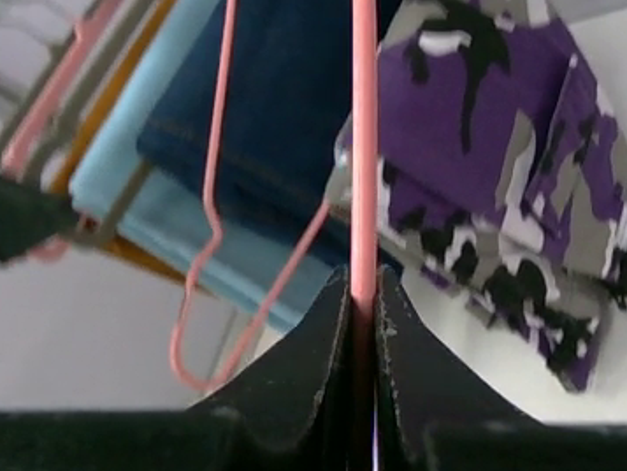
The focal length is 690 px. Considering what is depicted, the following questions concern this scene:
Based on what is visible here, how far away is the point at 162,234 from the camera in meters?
0.543

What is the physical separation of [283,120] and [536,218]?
0.192 meters

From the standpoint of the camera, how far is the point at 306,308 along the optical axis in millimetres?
606

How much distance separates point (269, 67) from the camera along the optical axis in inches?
18.96

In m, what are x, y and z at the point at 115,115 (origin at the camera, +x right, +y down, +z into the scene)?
(-0.153, -0.094, 0.546)

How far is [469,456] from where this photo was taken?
3.3 centimetres

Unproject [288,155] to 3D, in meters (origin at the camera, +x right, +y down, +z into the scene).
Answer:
(-0.016, -0.057, 0.486)

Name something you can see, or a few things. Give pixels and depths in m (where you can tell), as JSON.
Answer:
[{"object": "pink hanger", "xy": [360, 67]}, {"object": "patterned trousers", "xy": [487, 102], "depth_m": 0.455}]

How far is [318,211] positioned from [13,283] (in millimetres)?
542

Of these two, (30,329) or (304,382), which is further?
(30,329)

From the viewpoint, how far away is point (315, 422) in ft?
0.234

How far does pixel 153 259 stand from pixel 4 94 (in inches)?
11.67

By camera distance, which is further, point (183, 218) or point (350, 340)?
point (183, 218)

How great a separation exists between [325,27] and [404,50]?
0.086m

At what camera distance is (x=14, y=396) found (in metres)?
0.890

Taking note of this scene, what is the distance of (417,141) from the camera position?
1.373ft

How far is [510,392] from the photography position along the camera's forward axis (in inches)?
24.04

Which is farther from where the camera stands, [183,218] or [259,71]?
[183,218]
